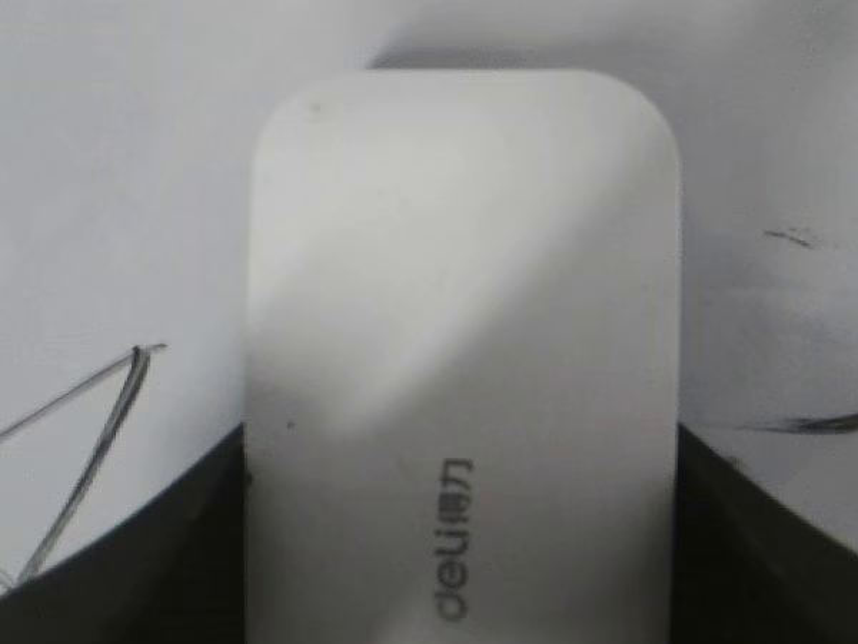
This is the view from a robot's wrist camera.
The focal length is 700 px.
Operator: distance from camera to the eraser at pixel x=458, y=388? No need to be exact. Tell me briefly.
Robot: Somewhere near 10 cm.
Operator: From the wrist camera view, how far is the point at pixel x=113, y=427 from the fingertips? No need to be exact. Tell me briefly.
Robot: About 8 cm straight-line.
